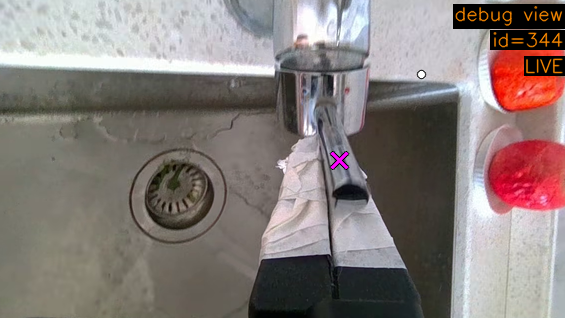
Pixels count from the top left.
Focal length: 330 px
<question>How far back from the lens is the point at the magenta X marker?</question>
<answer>117 millimetres</answer>
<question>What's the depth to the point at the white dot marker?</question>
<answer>326 millimetres</answer>
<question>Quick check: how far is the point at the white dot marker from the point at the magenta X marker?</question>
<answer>255 millimetres</answer>
